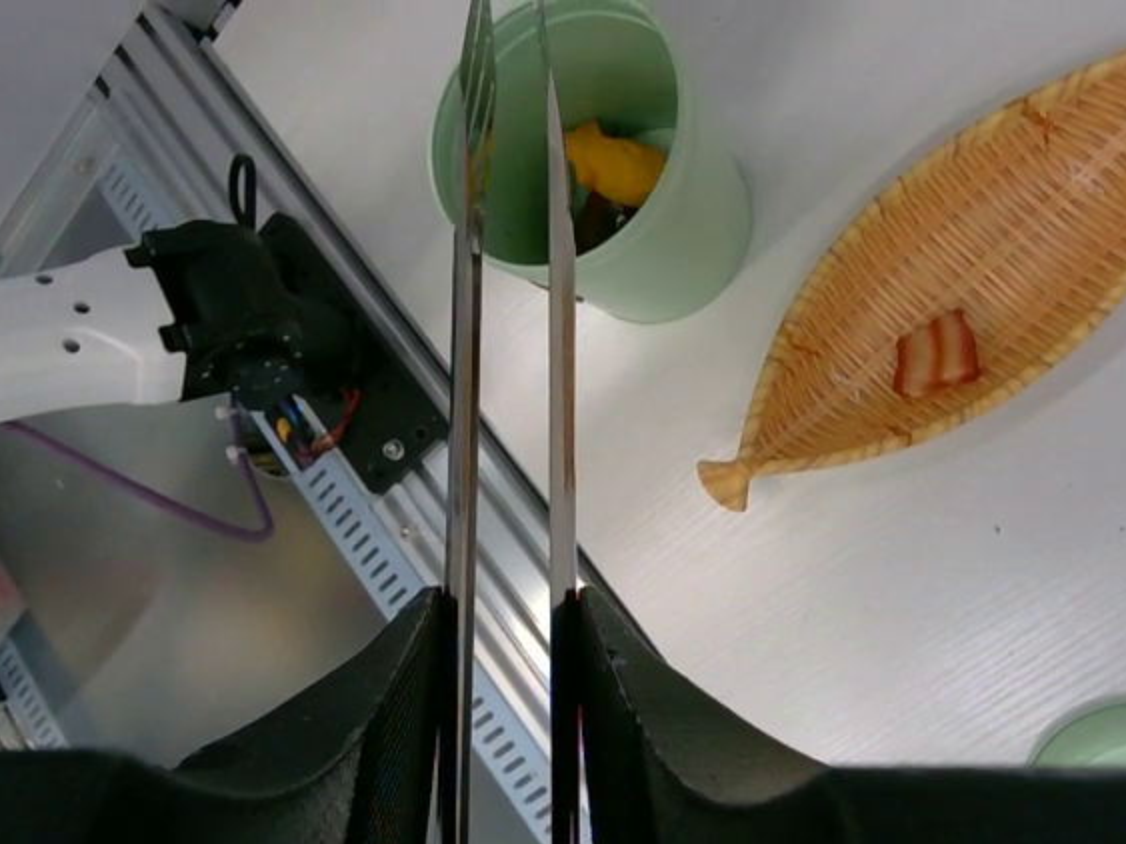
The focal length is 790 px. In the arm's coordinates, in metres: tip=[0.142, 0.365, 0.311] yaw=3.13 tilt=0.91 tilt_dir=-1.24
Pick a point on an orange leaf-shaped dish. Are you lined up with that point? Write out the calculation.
Orange leaf-shaped dish: at (1029, 225)
Where the gripper would land, going straight down: (736, 509)
Gap right in the image: about 0.132 m
Gap up in the image: about 0.135 m
Image right, in the arm's axes = (cos(yaw), sin(yaw)) = (cos(3.13), sin(3.13)) = (-1.000, 0.012)
Image up, in the arm's axes = (-sin(yaw), cos(yaw)) = (-0.012, -1.000)
Move = gap right * image right + gap up * image up = 0.132 * (-1.000, 0.012) + 0.135 * (-0.012, -1.000) = (-0.134, -0.133) m
Goal = tip + move = (0.142, 0.365) + (-0.134, -0.133) = (0.008, 0.232) m
Length of the move = sqrt((-0.134)^2 + (-0.133)^2) = 0.189 m
Lined up (within 0.02 m)? 0.189 >= 0.02, so no
